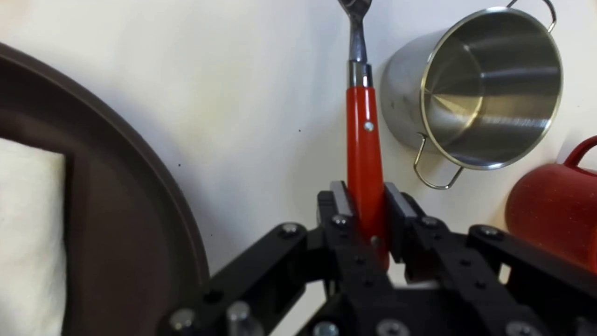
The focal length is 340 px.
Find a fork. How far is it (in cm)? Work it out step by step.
Location: (361, 135)
Opposite edges: (346, 135), (379, 133)
Span in pixels = sqrt((379 - 346)^2 + (135 - 133)^2) = 33 px
True span: about 1.6 cm
Distance = focal length * true span / span in pixels = 340 * 1.6 / 33 = 16.5 cm
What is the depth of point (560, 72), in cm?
20.2
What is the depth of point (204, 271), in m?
0.214
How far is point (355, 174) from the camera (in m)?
0.160
